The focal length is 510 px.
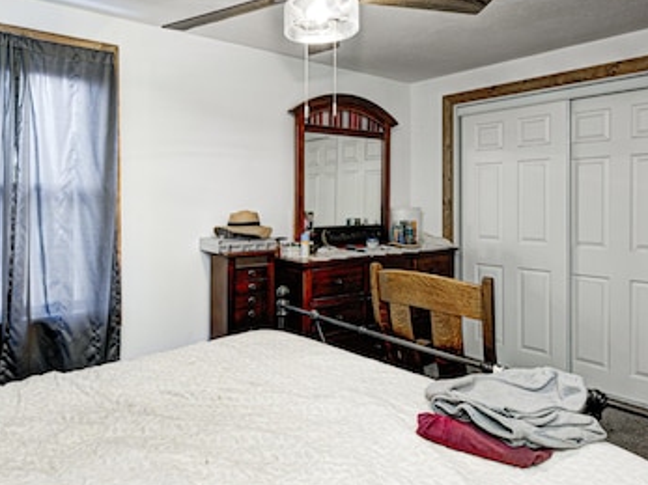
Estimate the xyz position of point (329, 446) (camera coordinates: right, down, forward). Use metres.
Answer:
(0.00, 0.52, 1.38)

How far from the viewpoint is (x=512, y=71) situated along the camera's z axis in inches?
163

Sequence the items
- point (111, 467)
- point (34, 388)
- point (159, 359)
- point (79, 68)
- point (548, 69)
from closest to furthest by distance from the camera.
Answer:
point (111, 467), point (34, 388), point (159, 359), point (79, 68), point (548, 69)

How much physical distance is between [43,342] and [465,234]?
340 centimetres

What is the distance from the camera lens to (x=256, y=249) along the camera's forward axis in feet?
10.8

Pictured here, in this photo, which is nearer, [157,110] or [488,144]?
[157,110]

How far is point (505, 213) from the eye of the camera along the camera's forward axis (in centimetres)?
435

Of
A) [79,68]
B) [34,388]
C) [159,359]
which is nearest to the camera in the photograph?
[34,388]

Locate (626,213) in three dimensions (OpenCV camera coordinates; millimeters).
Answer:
(1996, -216, 3805)

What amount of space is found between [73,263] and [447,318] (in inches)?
77.3

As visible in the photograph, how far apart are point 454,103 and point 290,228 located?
183cm

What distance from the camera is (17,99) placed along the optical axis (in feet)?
7.95

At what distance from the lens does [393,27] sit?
125 inches

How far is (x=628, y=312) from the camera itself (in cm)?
384

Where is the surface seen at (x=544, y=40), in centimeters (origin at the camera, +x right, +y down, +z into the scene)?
(146, -139, 365)

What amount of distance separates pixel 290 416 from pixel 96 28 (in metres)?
2.46

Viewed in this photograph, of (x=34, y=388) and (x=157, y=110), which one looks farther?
(x=157, y=110)

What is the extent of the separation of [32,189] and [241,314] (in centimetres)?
145

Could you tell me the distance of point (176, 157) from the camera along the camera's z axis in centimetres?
321

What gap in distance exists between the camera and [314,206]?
404cm

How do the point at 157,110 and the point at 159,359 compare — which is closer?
the point at 159,359

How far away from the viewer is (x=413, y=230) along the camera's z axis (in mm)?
4486

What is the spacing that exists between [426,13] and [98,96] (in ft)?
6.41
